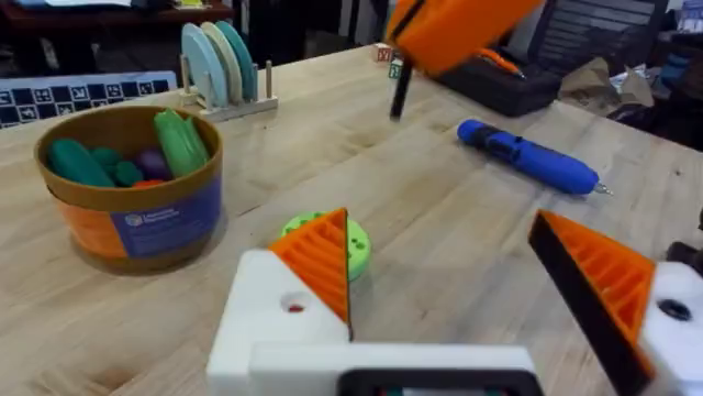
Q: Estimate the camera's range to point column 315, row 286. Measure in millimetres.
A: roughly 115 millimetres
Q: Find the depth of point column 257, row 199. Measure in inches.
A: roughly 18 inches
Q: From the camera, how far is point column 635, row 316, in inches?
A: roughly 4 inches
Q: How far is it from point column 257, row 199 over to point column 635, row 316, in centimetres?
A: roughly 39 centimetres
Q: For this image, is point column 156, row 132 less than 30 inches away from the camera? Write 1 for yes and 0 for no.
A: 1
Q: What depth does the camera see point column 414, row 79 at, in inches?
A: roughly 33 inches
